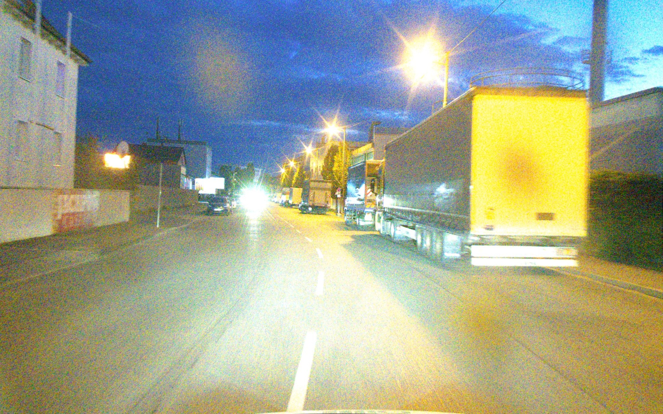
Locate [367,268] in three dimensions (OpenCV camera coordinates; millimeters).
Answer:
(712, 1447, 13079)

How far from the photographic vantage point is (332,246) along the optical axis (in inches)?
745

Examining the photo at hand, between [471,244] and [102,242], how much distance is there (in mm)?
11435

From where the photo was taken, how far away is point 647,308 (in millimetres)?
8511

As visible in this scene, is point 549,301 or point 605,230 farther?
point 605,230

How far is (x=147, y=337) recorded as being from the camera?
623cm

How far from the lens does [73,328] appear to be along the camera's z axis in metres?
6.62

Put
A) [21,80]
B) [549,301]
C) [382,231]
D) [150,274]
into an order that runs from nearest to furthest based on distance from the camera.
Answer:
[549,301] → [150,274] → [21,80] → [382,231]

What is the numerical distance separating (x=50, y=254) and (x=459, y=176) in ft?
33.2

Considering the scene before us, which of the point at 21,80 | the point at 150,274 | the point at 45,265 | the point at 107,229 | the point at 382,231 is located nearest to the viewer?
the point at 150,274

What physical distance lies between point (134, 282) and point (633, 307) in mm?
8601

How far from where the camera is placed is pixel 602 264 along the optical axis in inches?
538

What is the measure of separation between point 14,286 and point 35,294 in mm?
1310

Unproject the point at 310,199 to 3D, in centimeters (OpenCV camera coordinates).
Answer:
(-303, -45, 6434)

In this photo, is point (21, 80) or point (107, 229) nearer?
point (21, 80)

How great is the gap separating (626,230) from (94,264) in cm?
1333

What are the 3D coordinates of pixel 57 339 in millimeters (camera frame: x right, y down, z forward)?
(-3032, 1412, 6050)

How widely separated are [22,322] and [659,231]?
14186mm

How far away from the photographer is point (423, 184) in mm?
17339

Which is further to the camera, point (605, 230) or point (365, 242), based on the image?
point (365, 242)

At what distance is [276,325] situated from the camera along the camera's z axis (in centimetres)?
691

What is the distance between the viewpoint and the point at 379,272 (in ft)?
41.0

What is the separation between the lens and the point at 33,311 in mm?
7596
